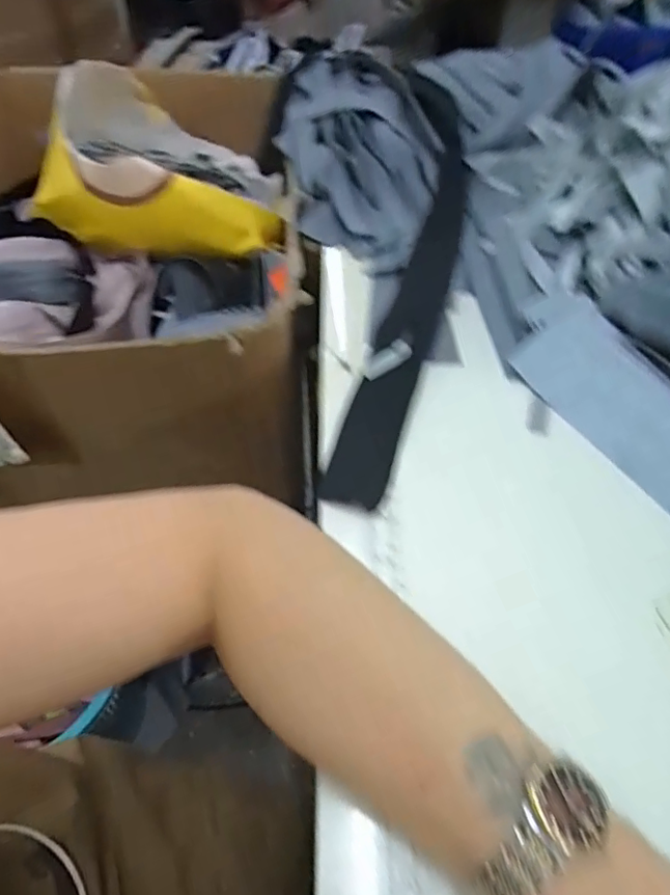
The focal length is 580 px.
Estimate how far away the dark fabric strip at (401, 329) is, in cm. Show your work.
Edge pixels: (465, 169), (338, 505)
Physical size ≈ 26.0 cm
Size in pixels = sqrt((465 - 338)^2 + (505 - 169)^2) = 359 px
Distance = focal length * physical size / size in pixels = 580 * 26.0 / 359 = 42.0 cm
